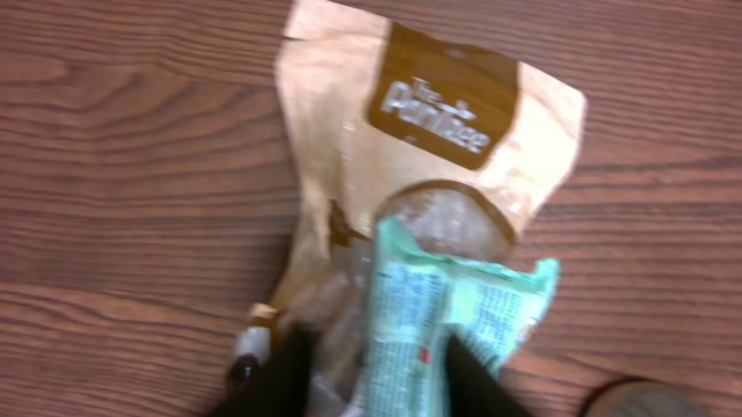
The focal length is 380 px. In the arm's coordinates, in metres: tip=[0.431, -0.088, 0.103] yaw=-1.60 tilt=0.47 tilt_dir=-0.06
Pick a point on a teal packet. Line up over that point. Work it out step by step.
Teal packet: pixel (442, 294)
Going straight down, the gripper lands at: (367, 299)
Gap right in the image ≈ 0.027 m
Gap up in the image ≈ 0.003 m
Image right, in the arm's axes = (cos(yaw), sin(yaw)) = (cos(-1.60), sin(-1.60)) = (-0.029, -1.000)
Image up, in the arm's axes = (-sin(yaw), cos(yaw)) = (1.000, -0.029)
Move = gap right × image right + gap up × image up = 0.027 × (-0.029, -1.000) + 0.003 × (1.000, -0.029) = (0.002, -0.027) m
Target = tip + move = (0.431, -0.088) + (0.002, -0.027) = (0.433, -0.115) m
Distance to move = √(0.002² + (-0.027)²) = 0.027 m
Already lined up (within 0.02 m)? 0.027 ≥ 0.02, so no
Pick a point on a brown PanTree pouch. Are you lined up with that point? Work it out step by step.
Brown PanTree pouch: pixel (436, 127)
Going straight down, the gripper lands at: (367, 299)
Gap right in the image ≈ 0.032 m
Gap up in the image ≈ 0.073 m
Image right, in the arm's axes = (cos(yaw), sin(yaw)) = (cos(-1.60), sin(-1.60)) = (-0.029, -1.000)
Image up, in the arm's axes = (-sin(yaw), cos(yaw)) = (1.000, -0.029)
Move = gap right × image right + gap up × image up = 0.032 × (-0.029, -1.000) + 0.073 × (1.000, -0.029) = (0.072, -0.034) m
Target = tip + move = (0.431, -0.088) + (0.072, -0.034) = (0.503, -0.122) m
Distance to move = √(0.072² + (-0.034)²) = 0.080 m
Lined up (within 0.02 m)? 0.080 ≥ 0.02, so no
